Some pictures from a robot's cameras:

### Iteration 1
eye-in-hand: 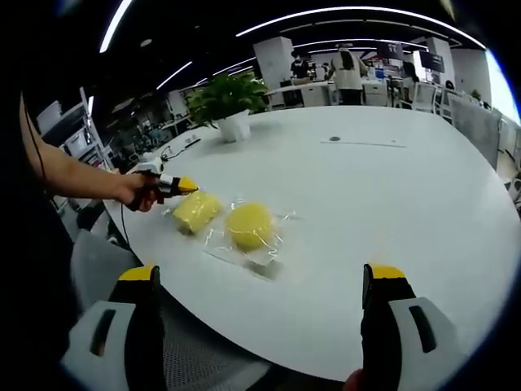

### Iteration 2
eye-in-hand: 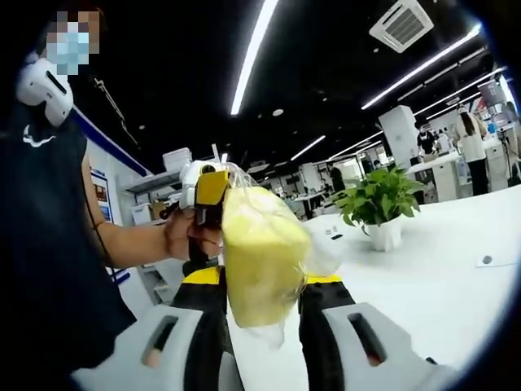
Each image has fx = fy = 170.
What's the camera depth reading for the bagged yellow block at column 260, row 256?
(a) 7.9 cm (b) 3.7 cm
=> (a)
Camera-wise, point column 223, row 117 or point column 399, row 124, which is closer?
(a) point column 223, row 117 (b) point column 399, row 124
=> (a)
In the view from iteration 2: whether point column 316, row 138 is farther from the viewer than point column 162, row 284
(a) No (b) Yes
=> (b)
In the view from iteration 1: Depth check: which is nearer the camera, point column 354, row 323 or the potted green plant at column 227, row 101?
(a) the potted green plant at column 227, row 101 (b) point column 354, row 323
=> (b)
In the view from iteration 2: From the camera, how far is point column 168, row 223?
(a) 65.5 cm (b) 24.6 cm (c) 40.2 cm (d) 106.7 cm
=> (b)
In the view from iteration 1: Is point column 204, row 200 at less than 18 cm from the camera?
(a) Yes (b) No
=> (b)
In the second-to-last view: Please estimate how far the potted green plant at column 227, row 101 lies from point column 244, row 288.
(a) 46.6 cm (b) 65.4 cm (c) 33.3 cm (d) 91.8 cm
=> (b)
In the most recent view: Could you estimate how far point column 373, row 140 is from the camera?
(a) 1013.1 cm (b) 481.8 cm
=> (b)
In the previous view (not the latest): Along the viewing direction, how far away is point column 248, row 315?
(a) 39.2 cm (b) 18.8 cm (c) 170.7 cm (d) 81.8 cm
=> (b)
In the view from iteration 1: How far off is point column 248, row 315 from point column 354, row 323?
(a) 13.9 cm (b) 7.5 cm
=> (a)
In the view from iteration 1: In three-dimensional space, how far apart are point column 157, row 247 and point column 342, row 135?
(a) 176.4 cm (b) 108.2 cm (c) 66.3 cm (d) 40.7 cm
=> (c)
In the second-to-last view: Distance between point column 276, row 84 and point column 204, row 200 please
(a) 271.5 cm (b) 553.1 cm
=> (b)
